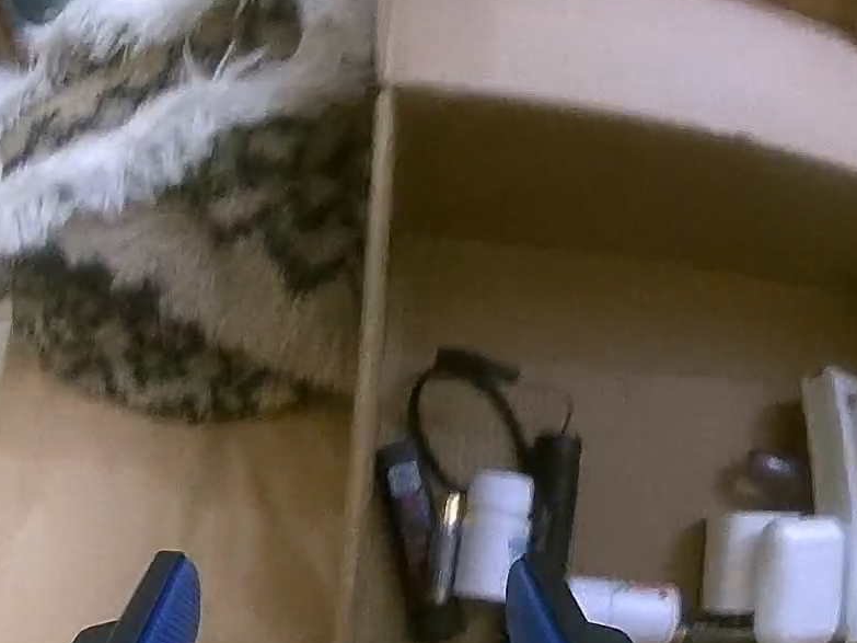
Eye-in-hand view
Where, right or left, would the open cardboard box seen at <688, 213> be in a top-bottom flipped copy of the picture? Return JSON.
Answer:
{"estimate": "right"}
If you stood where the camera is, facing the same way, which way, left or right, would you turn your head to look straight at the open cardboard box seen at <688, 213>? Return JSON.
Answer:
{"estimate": "right"}
